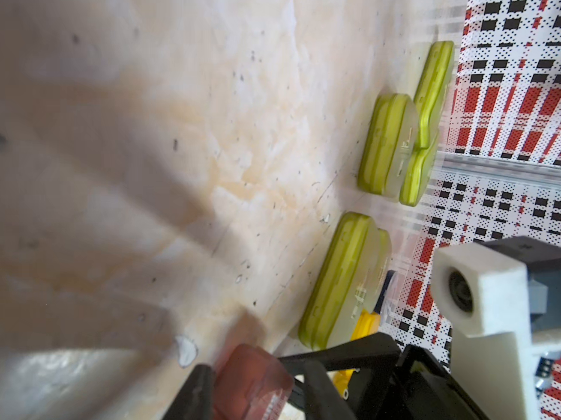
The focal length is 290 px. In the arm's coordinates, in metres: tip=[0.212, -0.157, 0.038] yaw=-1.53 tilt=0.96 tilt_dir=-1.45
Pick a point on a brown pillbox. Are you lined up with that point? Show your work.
Brown pillbox: pixel (250, 402)
Spot straight below the gripper: (197, 339)
Offset right in the picture: about 0.005 m
Offset up in the picture: about -0.023 m
Picture right, in the arm's axes = (cos(yaw), sin(yaw)) = (cos(-1.53), sin(-1.53)) = (0.041, -0.999)
Picture up, in the arm's axes = (-sin(yaw), cos(yaw)) = (0.999, 0.041)
Move = offset right * picture right + offset up * picture up = 0.005 * (0.041, -0.999) + (-0.023) * (0.999, 0.041) = (-0.023, -0.006) m
New position = tip + move = (0.212, -0.157) + (-0.023, -0.006) = (0.189, -0.163) m
Distance to move = sqrt((-0.023)^2 + (-0.006)^2) = 0.024 m
Lined up (within 0.02 m)? 0.024 >= 0.02, so no
